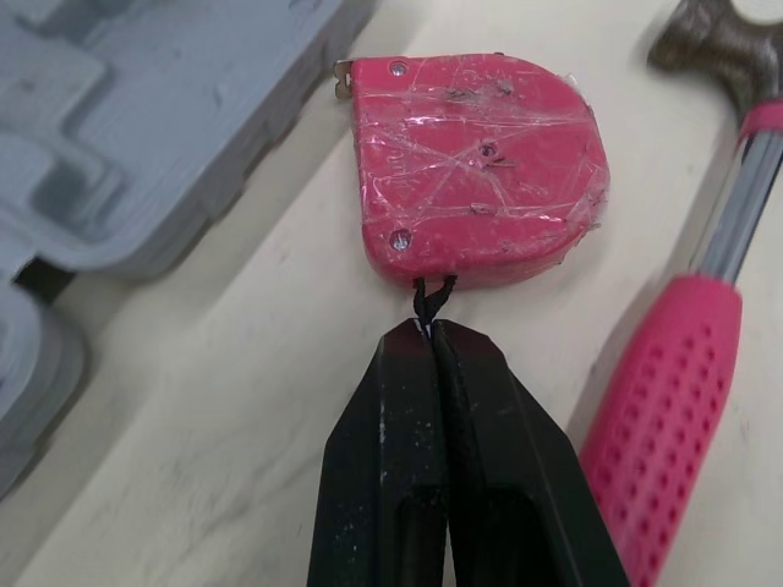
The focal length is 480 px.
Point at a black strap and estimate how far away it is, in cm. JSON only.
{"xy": [428, 306], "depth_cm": 10.3}
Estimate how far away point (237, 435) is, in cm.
10.1
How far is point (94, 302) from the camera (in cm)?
10.7
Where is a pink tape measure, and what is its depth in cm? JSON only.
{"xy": [482, 158], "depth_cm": 10.4}
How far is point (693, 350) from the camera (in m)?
0.095
